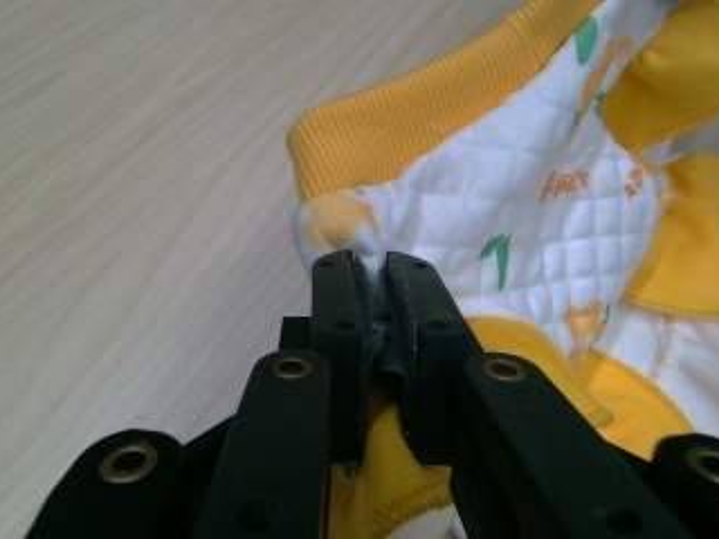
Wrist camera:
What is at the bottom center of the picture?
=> A black robotic gripper
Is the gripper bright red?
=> No, the gripper is black.
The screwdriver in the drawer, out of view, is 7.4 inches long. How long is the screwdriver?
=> The screwdriver is 7.4 inches long.
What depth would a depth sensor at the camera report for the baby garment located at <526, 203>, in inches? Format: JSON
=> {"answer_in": 5}
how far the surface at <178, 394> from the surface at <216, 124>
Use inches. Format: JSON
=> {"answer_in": 5}
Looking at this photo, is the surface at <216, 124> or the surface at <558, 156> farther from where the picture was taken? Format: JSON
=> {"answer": "surface at <216, 124>"}
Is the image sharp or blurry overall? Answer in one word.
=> Blurry
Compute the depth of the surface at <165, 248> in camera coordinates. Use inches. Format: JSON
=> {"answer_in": 8}
